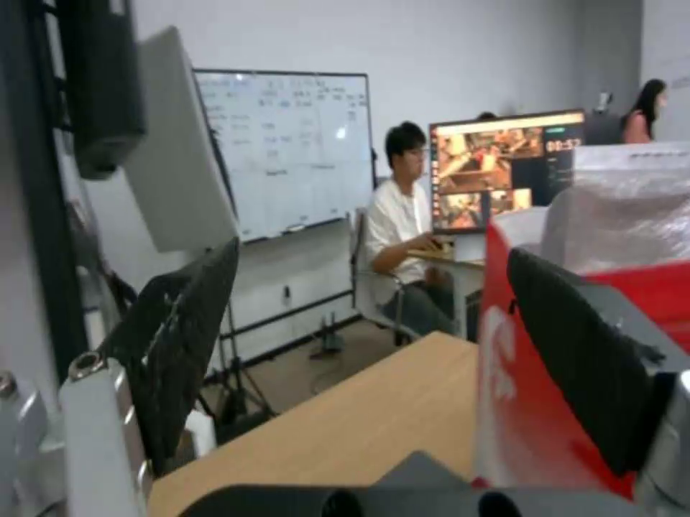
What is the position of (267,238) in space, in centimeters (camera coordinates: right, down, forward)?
(-61.9, -12.9, 274.2)

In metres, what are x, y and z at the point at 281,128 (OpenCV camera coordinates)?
(-0.509, -0.782, 2.750)

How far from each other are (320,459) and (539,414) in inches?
15.73

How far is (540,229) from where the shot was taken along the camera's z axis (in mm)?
372

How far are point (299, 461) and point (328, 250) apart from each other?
2.758m

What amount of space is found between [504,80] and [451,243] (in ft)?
10.921

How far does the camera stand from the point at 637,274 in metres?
0.198

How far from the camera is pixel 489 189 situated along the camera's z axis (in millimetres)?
1439

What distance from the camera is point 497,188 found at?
4.709 ft

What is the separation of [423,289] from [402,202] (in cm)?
44.5

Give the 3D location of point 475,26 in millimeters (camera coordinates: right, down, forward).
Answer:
(1449, -1971, 3875)

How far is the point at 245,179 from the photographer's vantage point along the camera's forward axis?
2638mm

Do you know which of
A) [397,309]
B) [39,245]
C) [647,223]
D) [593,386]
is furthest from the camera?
[397,309]

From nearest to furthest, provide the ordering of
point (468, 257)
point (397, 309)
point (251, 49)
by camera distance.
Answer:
point (468, 257), point (397, 309), point (251, 49)

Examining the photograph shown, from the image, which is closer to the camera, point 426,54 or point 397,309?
point 397,309

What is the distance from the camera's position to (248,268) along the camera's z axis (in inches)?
111.52

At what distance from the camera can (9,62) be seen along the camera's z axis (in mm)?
514

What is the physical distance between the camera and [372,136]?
3.304 metres

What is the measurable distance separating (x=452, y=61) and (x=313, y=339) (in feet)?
8.713

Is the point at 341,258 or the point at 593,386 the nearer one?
the point at 593,386

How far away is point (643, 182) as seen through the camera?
400 millimetres

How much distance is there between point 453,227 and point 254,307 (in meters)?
1.926
